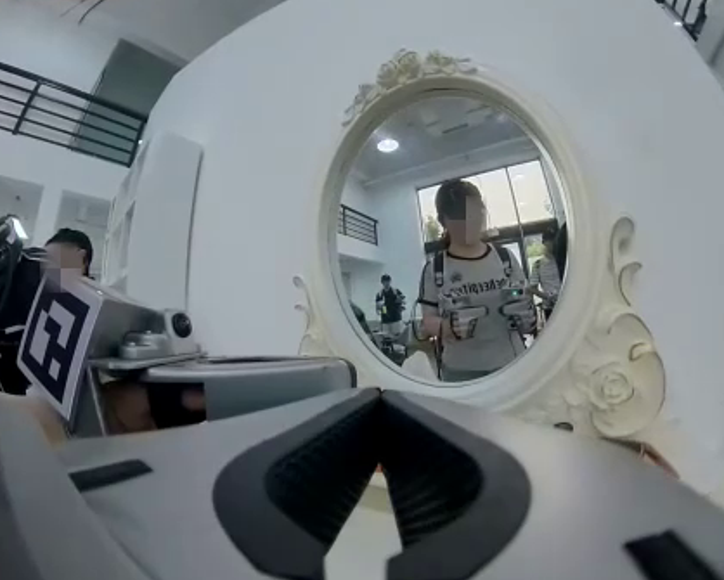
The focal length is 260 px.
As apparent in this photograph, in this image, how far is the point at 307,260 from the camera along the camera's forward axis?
0.522 m

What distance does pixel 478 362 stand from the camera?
0.379m

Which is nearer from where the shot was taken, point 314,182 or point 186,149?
point 314,182

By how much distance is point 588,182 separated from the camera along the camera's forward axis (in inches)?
10.15

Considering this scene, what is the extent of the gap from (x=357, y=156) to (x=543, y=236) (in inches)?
15.58

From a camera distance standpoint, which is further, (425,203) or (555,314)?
(425,203)

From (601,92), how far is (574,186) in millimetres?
206

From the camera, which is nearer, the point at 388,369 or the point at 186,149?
the point at 388,369

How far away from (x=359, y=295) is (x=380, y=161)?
0.897ft

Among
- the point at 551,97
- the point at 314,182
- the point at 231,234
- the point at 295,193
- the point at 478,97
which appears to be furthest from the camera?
the point at 231,234

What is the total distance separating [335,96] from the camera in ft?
1.790

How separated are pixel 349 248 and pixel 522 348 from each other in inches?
14.23

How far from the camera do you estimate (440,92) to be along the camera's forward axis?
39.3 cm

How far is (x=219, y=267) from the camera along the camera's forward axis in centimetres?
79.1

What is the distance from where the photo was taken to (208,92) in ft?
3.603

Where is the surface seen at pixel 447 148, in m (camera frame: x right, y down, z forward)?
(0.154, -0.256, 0.413)

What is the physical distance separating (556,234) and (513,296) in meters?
0.112

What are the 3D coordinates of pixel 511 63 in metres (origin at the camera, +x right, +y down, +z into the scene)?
(0.266, -0.404, 0.320)

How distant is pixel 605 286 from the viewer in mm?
254

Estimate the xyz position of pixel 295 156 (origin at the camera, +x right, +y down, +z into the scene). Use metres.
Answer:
(-0.176, -0.336, 0.610)

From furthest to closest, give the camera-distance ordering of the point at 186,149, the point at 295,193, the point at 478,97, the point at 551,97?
the point at 186,149
the point at 295,193
the point at 478,97
the point at 551,97

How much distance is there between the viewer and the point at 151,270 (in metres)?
0.833

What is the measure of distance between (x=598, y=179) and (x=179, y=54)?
4.657m
